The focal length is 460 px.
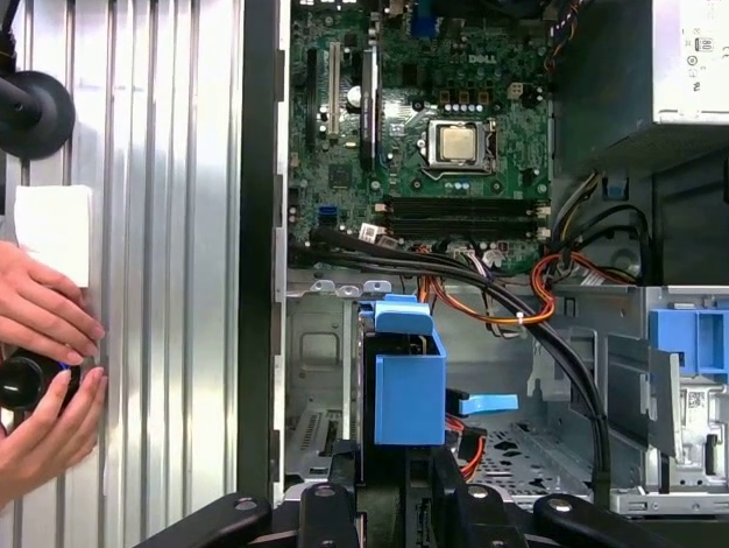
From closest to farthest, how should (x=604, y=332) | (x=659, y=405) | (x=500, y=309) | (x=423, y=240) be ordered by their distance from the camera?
(x=659, y=405)
(x=604, y=332)
(x=500, y=309)
(x=423, y=240)

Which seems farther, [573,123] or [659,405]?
[573,123]

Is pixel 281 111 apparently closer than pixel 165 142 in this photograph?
Yes

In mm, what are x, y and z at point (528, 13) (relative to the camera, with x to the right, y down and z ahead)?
(135, -214, 376)

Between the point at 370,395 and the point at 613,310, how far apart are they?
258mm

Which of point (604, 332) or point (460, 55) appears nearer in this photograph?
point (604, 332)

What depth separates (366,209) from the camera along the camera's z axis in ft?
1.407

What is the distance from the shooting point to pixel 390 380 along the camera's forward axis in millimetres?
127

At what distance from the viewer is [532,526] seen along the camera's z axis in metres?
0.105

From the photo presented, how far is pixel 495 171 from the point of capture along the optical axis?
0.431m

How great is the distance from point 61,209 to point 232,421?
260 millimetres

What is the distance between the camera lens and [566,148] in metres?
0.419

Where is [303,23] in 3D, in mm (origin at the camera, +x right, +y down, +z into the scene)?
(-57, -234, 431)

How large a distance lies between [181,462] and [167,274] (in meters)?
0.180

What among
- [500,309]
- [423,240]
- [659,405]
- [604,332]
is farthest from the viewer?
[423,240]

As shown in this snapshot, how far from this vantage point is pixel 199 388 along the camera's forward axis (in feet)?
1.436

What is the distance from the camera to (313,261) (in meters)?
0.381

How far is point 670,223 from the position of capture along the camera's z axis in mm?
421

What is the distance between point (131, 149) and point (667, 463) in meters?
0.505

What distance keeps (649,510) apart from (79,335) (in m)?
0.465

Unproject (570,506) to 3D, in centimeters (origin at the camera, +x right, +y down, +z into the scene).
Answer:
(4.7, 5.3, 10.3)

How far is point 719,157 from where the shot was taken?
14.10 inches

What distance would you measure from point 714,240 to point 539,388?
18.3 cm
